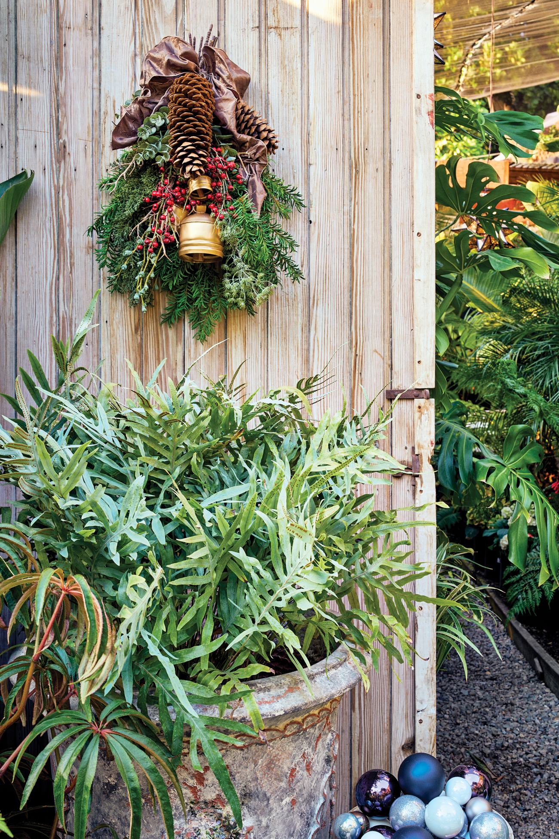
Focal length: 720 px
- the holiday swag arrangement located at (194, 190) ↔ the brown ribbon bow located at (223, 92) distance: 0.25 meters
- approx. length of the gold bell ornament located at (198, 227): 0.19 meters
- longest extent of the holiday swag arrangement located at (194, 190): 0.69 meters
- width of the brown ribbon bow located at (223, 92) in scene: 0.37 meters
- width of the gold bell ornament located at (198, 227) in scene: 0.09 meters
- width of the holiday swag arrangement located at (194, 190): 0.42 meters
